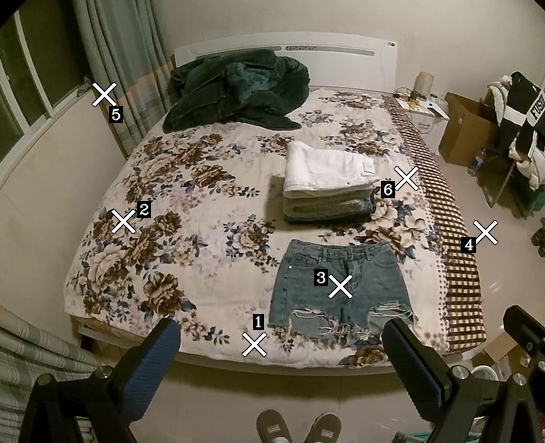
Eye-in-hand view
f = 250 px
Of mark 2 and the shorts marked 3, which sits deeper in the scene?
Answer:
mark 2
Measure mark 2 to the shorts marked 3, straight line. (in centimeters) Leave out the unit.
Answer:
105.4
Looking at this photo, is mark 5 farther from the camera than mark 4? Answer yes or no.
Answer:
no
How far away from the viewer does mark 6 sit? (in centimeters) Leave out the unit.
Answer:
110.9
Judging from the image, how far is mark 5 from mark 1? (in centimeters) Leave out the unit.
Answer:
180.4
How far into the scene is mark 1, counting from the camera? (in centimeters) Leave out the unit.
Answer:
73.5
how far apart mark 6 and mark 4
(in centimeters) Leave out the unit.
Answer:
118.1
